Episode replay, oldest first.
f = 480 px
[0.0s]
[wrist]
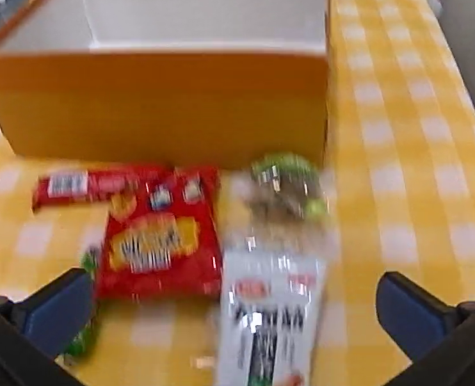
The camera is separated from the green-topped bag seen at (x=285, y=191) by 330 millimeters.
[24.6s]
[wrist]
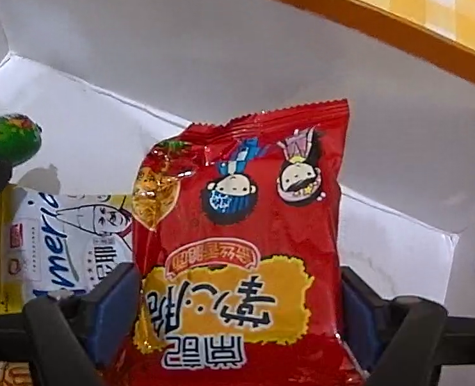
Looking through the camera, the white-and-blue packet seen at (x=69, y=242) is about 197 millimeters away.
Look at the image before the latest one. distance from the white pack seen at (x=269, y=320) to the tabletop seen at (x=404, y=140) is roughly 225 millimeters
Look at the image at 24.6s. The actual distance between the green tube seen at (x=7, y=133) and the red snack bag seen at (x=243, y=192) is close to 106 millimeters.
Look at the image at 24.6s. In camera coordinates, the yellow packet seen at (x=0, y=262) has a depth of 186 millimeters.
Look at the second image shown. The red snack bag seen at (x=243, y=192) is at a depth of 143 millimeters.
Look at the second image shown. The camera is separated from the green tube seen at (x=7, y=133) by 180 millimeters.
